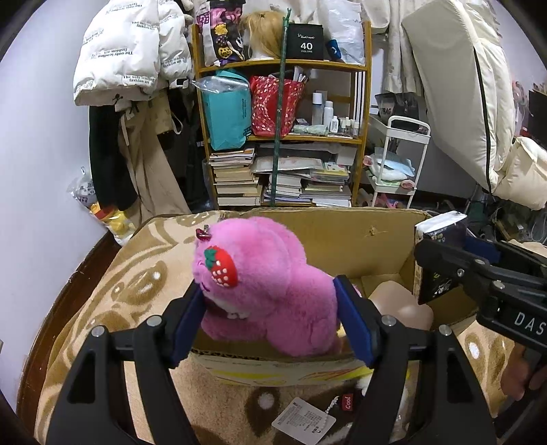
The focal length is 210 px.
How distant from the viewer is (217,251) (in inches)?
3.40

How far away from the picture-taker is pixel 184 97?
830mm

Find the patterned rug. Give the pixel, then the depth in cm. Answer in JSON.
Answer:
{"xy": [103, 308], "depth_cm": 23.6}

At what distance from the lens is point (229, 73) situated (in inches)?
25.96

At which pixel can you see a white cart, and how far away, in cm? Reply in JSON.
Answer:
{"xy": [396, 133], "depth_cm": 60.0}

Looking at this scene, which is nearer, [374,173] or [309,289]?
[309,289]

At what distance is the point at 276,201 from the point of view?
3.297 ft

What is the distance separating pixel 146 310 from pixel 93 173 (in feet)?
2.508

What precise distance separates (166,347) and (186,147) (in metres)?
1.023

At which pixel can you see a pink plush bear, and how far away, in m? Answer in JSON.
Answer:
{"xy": [263, 284], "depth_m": 0.089}

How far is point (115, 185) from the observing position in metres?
0.691

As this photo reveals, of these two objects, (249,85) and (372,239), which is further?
(249,85)

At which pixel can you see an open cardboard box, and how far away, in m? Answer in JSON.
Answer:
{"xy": [342, 233], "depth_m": 0.226}

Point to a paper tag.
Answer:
[304,421]

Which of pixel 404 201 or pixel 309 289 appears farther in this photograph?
pixel 404 201

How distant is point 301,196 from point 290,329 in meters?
0.928

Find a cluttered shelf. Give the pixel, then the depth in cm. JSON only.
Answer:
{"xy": [287, 138], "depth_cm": 81.3}

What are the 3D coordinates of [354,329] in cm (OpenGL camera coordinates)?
(3.6, -4.6, -7.7)

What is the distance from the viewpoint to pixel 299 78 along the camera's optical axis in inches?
26.78

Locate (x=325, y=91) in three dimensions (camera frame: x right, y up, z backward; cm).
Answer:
(25.2, 60.3, -80.7)

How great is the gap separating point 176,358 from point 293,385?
0.530ft

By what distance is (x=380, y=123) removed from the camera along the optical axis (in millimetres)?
656

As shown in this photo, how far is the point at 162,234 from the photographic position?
378 millimetres
